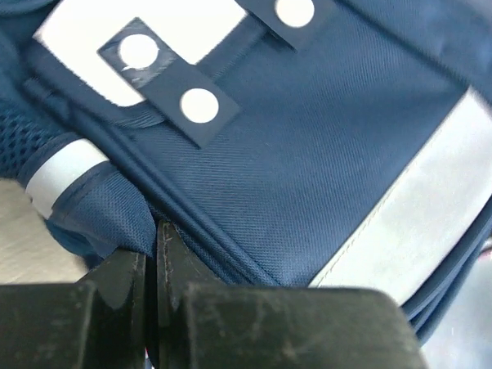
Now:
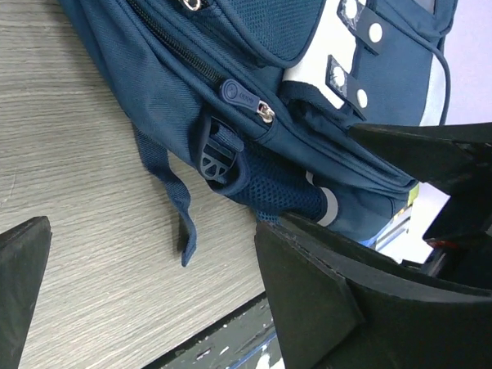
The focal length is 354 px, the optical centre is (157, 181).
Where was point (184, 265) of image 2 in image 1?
hidden
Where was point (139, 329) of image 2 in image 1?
hidden
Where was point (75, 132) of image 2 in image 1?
hidden
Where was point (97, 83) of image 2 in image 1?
hidden
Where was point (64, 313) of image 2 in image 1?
hidden
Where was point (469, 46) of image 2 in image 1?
out of view
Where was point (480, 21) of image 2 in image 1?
out of view
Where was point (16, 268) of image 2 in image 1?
on the gripper
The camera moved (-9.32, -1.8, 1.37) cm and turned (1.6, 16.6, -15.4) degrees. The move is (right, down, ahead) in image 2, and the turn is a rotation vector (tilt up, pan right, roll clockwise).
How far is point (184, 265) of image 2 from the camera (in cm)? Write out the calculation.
Same point in image 1: hidden, so can't triangulate
Depth ≈ 30.2 cm
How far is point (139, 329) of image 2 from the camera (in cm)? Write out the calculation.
Same point in image 1: hidden, so can't triangulate
Depth ≈ 28.5 cm
